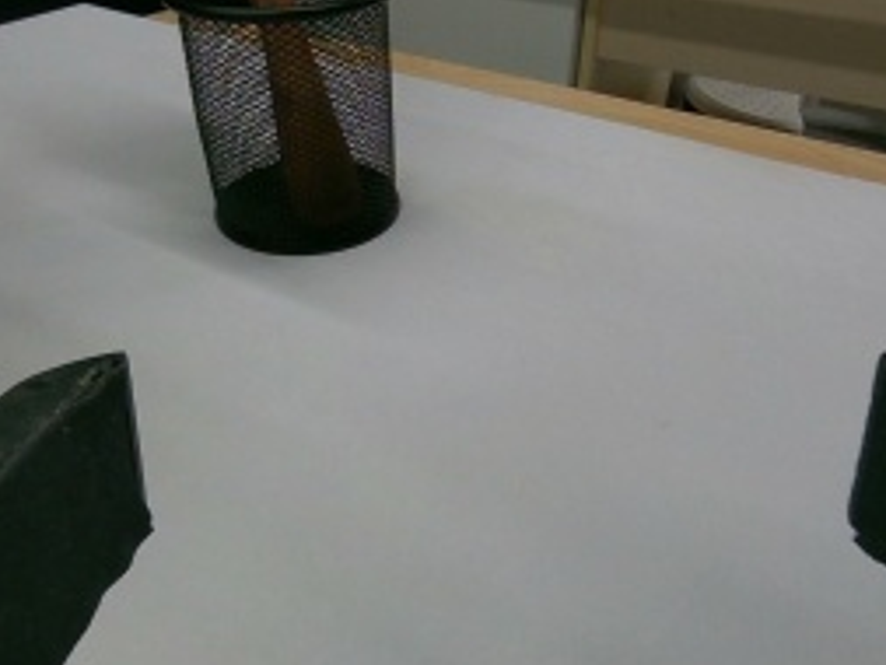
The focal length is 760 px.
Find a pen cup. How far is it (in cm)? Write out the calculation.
Location: (288, 64)
Edges: (284, 7), (318, 253)
Span in pixels = sqrt((318 - 284)^2 + (253 - 7)^2) = 248 px
Actual span ≈ 9.5 cm
Distance from the camera = focal length * actual span / span in pixels = 760 * 9.5 / 248 = 29.1 cm
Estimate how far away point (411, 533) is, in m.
0.200
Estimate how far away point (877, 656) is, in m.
0.172
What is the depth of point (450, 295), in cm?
29.1
